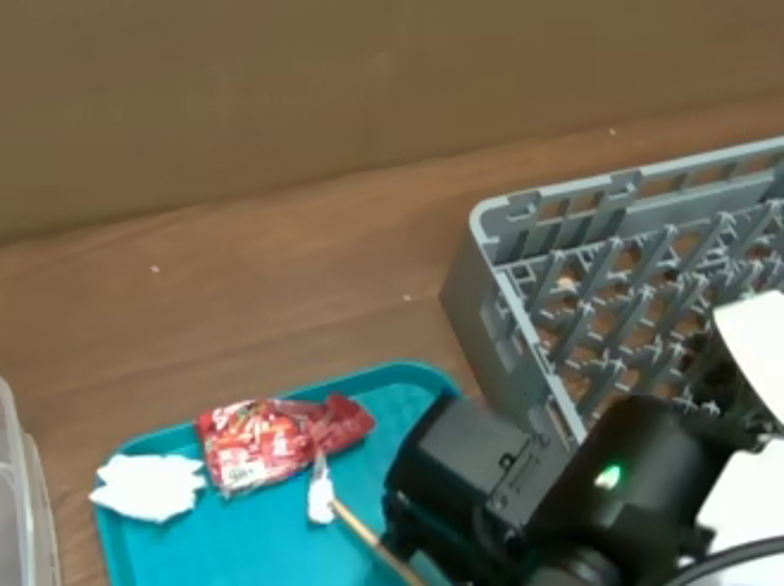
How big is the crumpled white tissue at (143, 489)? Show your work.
Actual span ~ 7.6 cm
Edge pixels: (94, 489), (201, 489)
Apparent span = 201 - 94 = 107 px
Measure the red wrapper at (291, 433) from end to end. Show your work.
Actual span ~ 13.5 cm
Edge pixels: (203, 457), (371, 413)
Apparent span = sqrt((371 - 203)**2 + (457 - 413)**2) = 174 px
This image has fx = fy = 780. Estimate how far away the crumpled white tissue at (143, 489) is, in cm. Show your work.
Distance = focal length * actual span / apparent span = 780 * 7.6 / 107 = 55.4 cm
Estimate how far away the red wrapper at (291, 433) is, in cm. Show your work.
Distance = focal length * actual span / apparent span = 780 * 13.5 / 174 = 60.5 cm
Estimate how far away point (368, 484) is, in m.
0.614
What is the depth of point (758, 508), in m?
0.266
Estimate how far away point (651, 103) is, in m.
0.830
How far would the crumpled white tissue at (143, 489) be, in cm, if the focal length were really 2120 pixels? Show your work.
Distance = focal length * actual span / apparent span = 2120 * 7.6 / 107 = 150.6 cm
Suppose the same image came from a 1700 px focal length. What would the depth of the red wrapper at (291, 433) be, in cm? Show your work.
Distance = focal length * actual span / apparent span = 1700 * 13.5 / 174 = 131.9 cm
